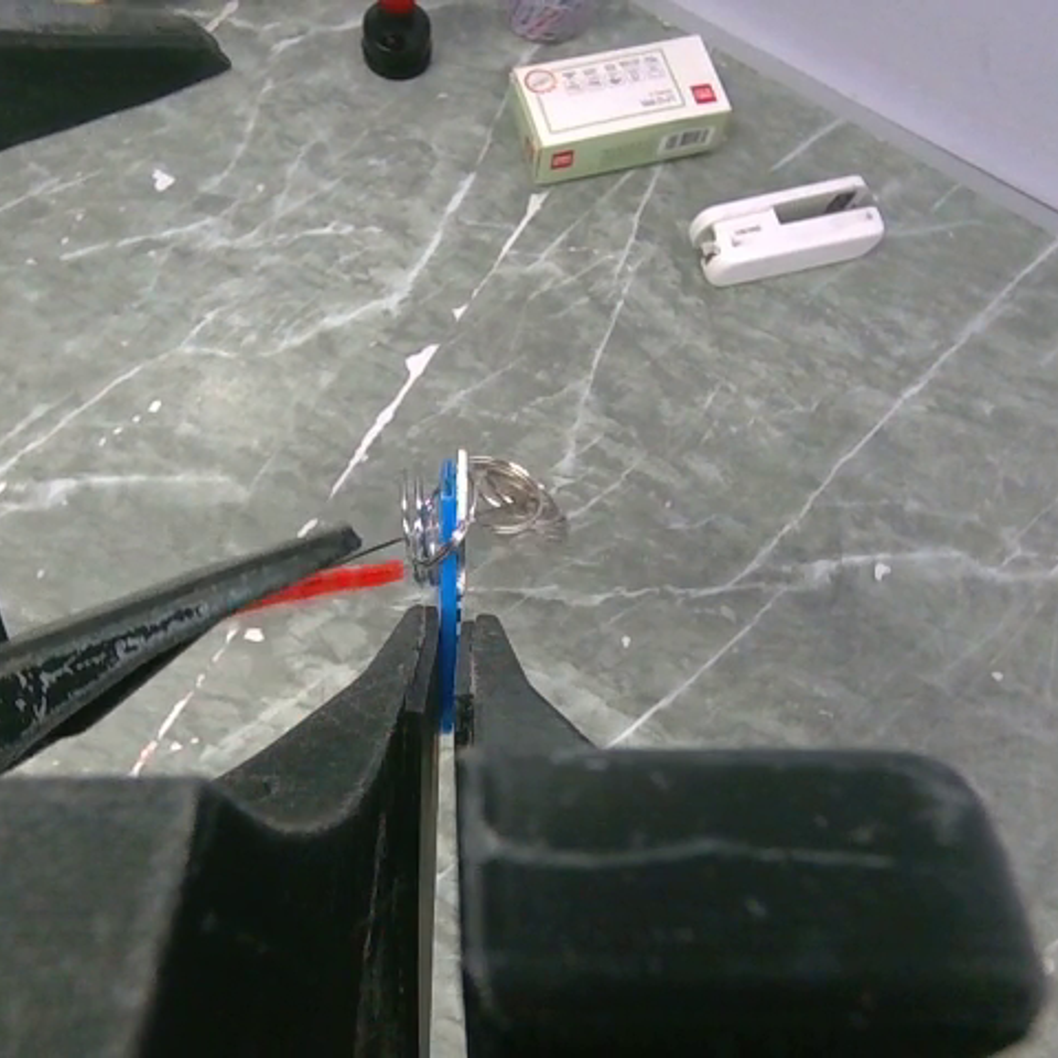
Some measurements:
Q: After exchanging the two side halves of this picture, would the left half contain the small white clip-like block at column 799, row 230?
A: yes
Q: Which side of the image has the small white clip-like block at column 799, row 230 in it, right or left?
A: right
